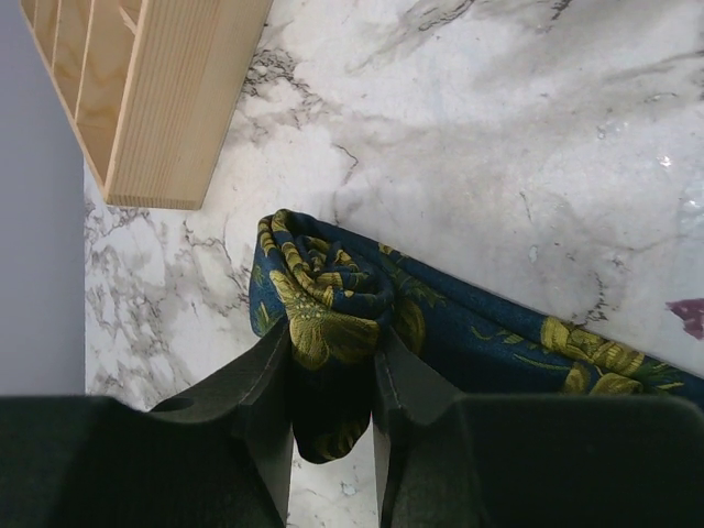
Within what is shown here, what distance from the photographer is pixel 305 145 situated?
19.3 centimetres

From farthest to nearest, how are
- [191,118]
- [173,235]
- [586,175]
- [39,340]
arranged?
[39,340]
[173,235]
[191,118]
[586,175]

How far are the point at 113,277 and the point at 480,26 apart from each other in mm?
374

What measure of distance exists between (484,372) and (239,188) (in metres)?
0.163

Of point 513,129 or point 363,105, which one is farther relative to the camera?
point 363,105

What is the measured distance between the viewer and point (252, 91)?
221mm

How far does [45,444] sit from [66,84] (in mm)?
350

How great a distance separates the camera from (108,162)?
248mm

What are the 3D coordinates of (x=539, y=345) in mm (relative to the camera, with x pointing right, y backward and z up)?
(52, -120, -21)

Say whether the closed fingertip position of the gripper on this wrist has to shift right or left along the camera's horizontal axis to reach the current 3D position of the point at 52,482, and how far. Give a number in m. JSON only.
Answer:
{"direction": "left", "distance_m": 0.016}

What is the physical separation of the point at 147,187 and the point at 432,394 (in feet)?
0.695

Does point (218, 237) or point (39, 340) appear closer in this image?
point (218, 237)

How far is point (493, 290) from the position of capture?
132 mm

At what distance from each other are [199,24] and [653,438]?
0.226m

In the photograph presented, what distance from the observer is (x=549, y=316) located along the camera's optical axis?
120 millimetres

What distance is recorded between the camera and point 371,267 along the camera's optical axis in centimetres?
14.5

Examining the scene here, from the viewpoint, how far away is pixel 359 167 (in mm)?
170

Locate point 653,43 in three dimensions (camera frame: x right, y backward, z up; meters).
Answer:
(0.071, -0.101, 0.053)

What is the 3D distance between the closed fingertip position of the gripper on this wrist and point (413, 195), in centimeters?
5.2

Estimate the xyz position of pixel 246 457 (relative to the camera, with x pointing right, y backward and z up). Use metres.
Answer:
(-0.018, -0.071, -0.031)

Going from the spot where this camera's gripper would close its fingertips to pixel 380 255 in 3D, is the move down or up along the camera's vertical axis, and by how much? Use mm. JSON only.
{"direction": "up", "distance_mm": 24}

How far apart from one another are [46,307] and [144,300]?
0.228 meters

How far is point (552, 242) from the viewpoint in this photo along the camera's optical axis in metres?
0.119

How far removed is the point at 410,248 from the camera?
15.3cm

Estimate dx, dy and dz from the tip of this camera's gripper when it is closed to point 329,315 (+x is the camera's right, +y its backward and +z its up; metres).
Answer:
(0.000, 0.036, 0.007)

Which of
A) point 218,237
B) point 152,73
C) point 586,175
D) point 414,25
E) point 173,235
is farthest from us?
point 173,235

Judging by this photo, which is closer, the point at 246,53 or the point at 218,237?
the point at 246,53
